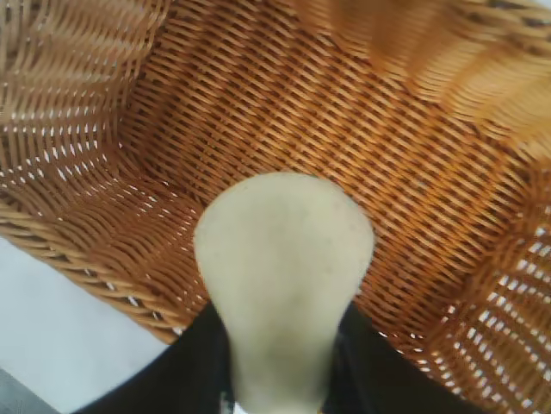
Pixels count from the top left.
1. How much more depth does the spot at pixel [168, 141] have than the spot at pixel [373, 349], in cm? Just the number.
16.9
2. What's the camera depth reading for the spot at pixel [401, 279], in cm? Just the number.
24.8
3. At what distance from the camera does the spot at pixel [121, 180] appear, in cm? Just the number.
25.2
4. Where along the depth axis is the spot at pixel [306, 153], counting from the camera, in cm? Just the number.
24.9
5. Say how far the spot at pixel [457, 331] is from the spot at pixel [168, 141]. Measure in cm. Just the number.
19.1
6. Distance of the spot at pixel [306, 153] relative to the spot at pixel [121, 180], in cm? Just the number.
10.6
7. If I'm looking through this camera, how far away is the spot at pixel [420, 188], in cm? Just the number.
24.1
